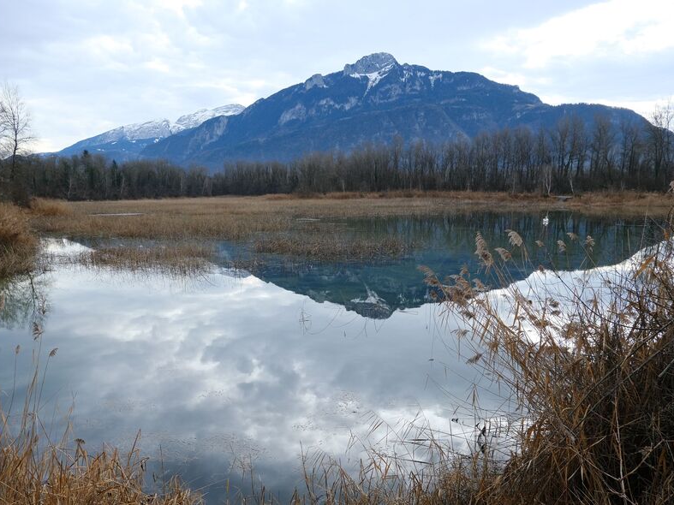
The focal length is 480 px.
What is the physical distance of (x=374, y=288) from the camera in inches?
468

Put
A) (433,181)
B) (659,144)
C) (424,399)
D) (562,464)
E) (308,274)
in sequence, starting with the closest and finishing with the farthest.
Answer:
(562,464) < (424,399) < (308,274) < (659,144) < (433,181)

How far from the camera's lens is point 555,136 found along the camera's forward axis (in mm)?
72774

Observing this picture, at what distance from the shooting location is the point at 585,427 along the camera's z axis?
122 inches

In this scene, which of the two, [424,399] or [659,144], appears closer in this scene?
[424,399]

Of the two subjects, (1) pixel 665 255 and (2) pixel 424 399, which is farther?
(2) pixel 424 399

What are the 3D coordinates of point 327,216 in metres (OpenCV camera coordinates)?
(-0.65, -2.36, 32.06)

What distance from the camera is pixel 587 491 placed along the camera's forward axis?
9.86ft

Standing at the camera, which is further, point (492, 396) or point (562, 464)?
point (492, 396)

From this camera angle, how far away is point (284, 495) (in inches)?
158

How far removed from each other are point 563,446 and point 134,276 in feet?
39.8

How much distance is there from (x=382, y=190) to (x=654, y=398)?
71015 millimetres

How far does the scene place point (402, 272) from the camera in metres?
13.7

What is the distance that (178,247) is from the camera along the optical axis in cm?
1668

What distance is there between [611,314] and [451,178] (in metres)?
72.0

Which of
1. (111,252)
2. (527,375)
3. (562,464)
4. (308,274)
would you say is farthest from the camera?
(111,252)

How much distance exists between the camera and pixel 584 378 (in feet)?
11.0

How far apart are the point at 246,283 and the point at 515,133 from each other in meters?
75.7

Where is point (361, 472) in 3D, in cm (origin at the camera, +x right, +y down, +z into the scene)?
(20, 177, 390)

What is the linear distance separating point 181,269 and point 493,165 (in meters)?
68.2

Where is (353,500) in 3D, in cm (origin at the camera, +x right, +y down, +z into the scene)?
(12, 183, 357)

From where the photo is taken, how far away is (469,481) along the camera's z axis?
11.9 ft

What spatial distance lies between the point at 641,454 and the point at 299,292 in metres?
8.93
